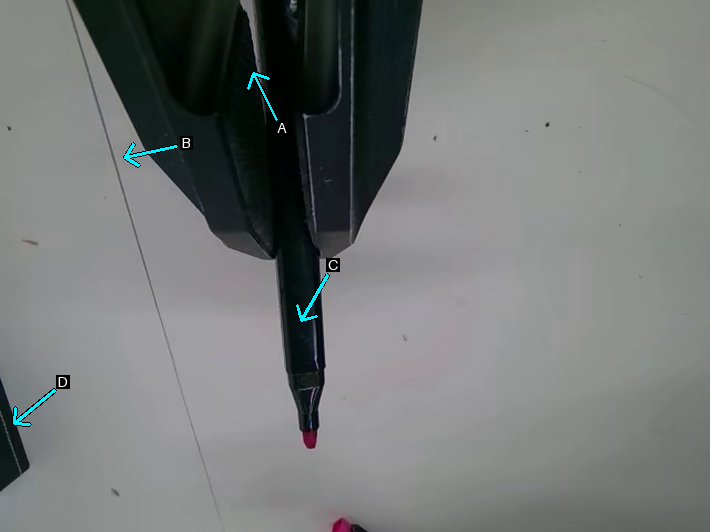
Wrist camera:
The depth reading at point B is 231 mm.
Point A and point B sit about 195 mm from each other.
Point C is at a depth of 95 mm.
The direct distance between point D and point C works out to 331 mm.
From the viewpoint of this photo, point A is 71 mm away.
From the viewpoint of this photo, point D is 308 mm away.
